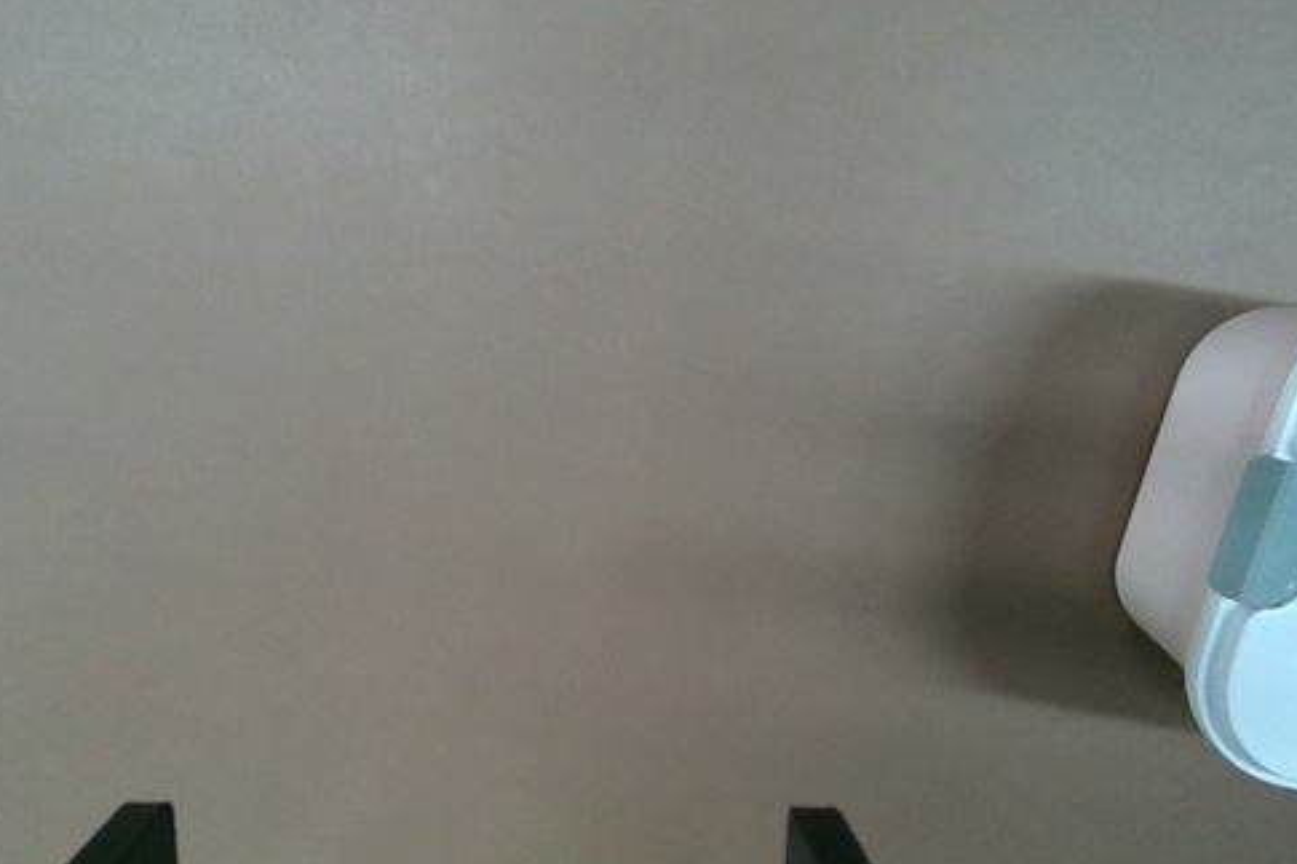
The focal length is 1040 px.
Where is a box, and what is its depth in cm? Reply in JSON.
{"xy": [1290, 571], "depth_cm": 41.4}
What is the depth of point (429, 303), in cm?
55.9
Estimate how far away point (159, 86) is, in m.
0.541
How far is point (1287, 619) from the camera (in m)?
0.420
